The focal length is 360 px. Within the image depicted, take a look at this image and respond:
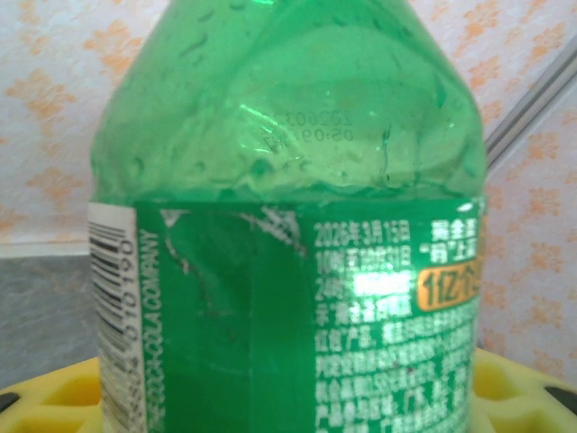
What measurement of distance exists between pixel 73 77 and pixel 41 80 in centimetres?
3.0

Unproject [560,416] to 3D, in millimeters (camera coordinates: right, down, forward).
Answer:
(42, 30, 54)

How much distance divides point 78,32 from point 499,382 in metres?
0.413

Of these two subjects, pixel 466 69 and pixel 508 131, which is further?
pixel 508 131

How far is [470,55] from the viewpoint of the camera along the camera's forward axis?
0.496m

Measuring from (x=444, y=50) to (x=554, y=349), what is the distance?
1.690 ft

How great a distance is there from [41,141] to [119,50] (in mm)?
146

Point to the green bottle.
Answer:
(288, 225)

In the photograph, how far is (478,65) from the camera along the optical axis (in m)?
0.513

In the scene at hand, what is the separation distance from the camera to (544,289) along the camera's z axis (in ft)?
1.964

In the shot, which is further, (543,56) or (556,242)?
(556,242)

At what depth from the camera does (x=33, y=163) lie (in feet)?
1.374

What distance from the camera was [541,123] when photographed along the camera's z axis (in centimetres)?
59.4

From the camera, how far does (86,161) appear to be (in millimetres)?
439

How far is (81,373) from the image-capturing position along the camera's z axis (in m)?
0.070

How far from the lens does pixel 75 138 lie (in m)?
0.412

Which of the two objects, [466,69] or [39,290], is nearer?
[39,290]

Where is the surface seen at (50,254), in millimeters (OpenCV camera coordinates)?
(-328, 52, 492)
